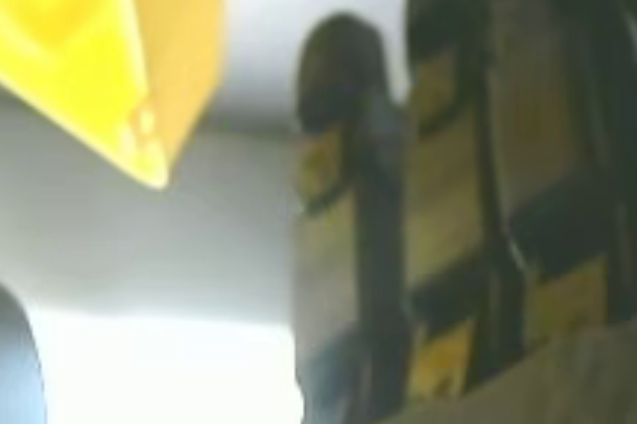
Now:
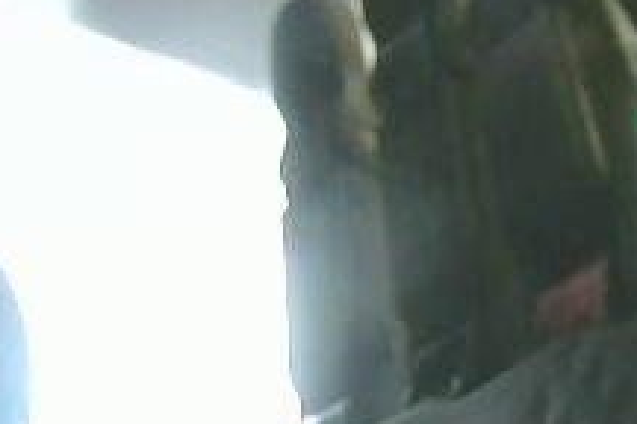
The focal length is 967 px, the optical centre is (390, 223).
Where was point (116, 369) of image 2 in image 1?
out of view
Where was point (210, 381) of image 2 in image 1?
out of view
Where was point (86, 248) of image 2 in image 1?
out of view
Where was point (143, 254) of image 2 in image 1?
out of view
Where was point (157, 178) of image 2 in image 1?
out of view
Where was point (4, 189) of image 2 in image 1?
out of view
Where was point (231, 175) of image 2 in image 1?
out of view
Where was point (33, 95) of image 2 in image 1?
out of view
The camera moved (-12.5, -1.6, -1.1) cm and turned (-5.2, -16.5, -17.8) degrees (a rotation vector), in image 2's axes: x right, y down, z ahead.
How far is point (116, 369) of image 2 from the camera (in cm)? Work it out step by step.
In image 1: out of view, so can't triangulate
Depth ≈ 47.2 cm
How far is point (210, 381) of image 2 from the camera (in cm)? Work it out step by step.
In image 1: out of view, so can't triangulate
Depth ≈ 47.2 cm
